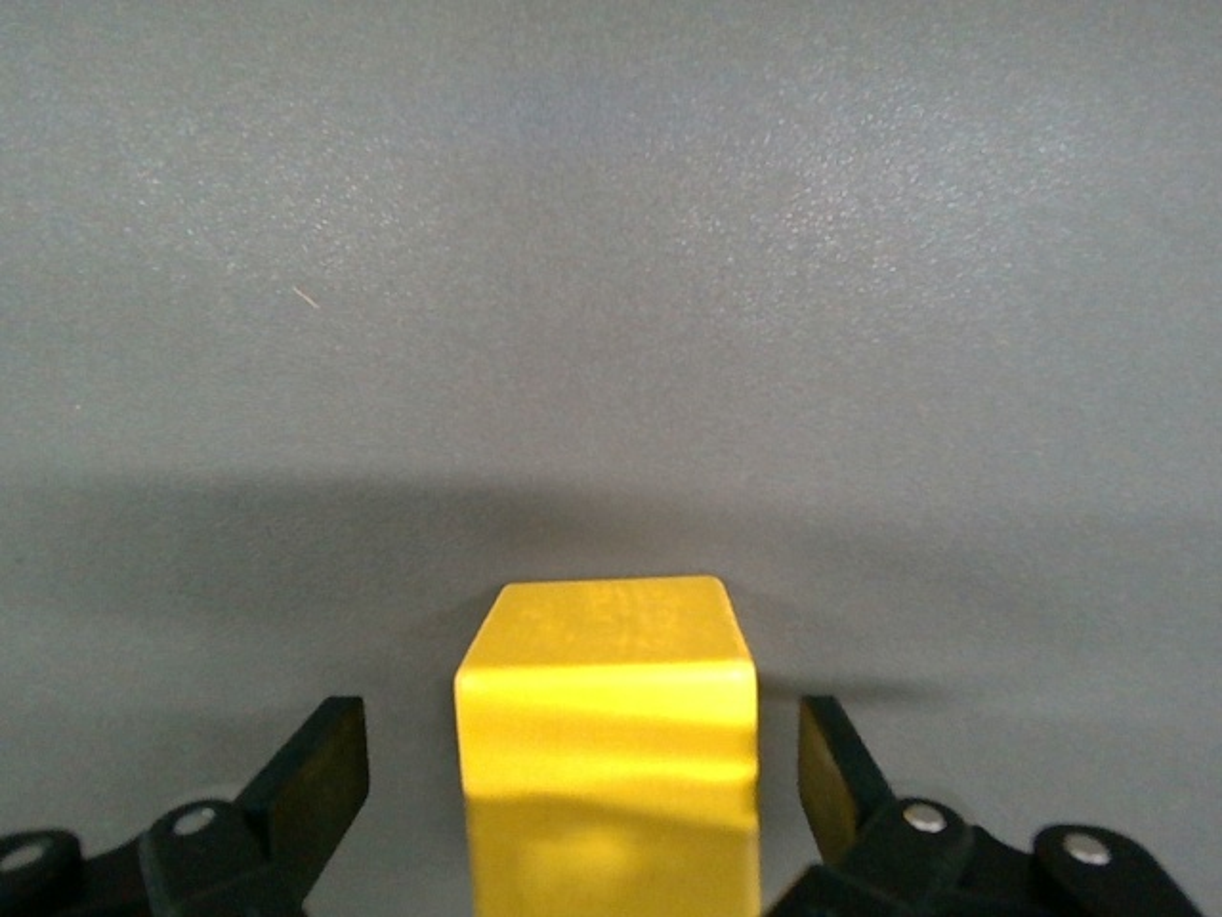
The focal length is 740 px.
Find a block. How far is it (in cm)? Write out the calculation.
Pixel: (604, 692)
Endpoints: (461, 749), (757, 746)
Span in pixels = sqrt((757 - 461)^2 + (749 - 746)^2) = 296 px
Actual span: about 4.8 cm
Distance = focal length * actual span / span in pixels = 740 * 4.8 / 296 = 12.0 cm
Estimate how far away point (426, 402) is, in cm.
16.2
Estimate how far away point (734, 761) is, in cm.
12.0
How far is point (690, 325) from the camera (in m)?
0.160
